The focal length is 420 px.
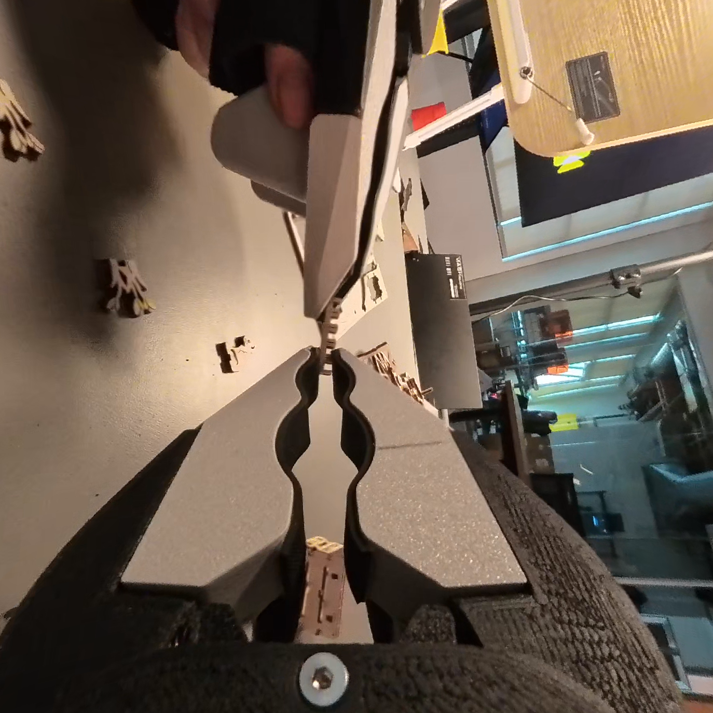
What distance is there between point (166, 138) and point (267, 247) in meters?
0.074

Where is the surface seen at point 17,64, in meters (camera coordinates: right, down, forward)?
(-0.101, -0.086, 0.124)

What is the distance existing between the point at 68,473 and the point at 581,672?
0.408 ft

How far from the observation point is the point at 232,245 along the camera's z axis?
0.681ft

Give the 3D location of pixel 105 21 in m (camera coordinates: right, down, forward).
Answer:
(-0.095, -0.124, 0.160)

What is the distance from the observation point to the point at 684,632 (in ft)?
16.074

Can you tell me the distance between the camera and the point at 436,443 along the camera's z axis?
3.63 inches

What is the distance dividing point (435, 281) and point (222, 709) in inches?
26.15

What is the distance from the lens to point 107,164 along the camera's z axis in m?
0.147

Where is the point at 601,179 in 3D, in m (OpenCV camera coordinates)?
(1.074, -0.773, 2.013)

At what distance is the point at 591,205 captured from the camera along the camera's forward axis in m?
2.170

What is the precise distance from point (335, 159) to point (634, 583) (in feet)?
21.402

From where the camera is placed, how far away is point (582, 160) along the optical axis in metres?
1.919

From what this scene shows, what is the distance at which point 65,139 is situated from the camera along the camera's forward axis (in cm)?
13.3

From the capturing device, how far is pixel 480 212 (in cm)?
444.9

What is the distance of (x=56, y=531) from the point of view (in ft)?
0.339
